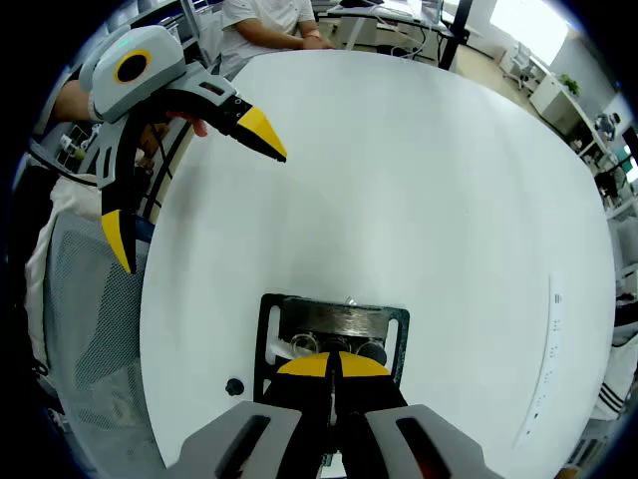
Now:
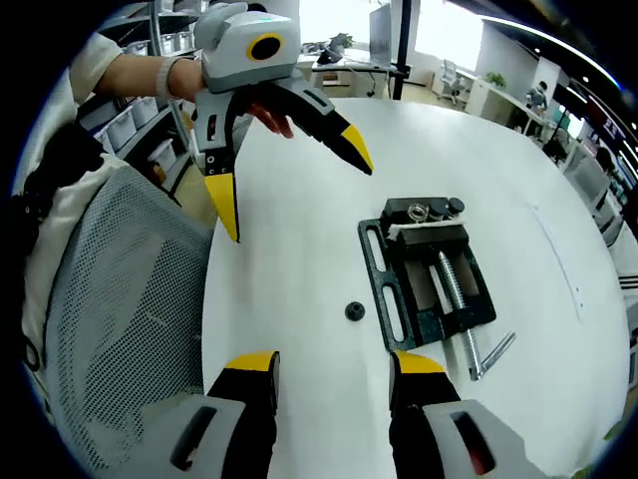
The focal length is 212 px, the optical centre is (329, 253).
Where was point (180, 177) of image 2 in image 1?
hidden
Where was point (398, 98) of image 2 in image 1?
[446, 64]
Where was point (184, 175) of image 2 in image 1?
hidden
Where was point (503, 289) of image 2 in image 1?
hidden
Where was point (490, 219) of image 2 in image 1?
[474, 317]
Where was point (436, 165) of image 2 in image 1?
[441, 200]
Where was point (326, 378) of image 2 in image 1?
[211, 415]
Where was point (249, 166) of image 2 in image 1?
[194, 162]
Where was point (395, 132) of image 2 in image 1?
[406, 122]
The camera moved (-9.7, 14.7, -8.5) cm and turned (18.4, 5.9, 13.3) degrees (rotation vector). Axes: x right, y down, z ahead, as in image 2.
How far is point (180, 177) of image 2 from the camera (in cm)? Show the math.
In image 1: hidden, so can't triangulate
Depth ≈ 148.2 cm
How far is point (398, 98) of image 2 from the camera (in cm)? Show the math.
In image 1: (446, 64)
Lens distortion: too large to triangulate
Depth ≈ 67.2 cm
